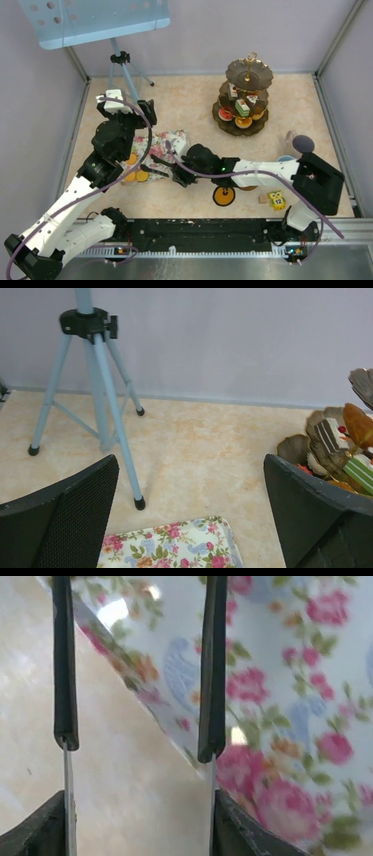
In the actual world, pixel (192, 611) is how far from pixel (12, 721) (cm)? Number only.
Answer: 11.0
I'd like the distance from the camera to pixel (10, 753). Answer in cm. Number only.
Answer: 23.6
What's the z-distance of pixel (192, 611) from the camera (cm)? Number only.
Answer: 23.4
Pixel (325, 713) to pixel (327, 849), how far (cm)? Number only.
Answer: 6.3
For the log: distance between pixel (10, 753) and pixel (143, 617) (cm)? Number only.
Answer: 9.9
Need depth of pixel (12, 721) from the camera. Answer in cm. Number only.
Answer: 23.8
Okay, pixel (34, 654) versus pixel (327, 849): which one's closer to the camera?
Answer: pixel (327, 849)
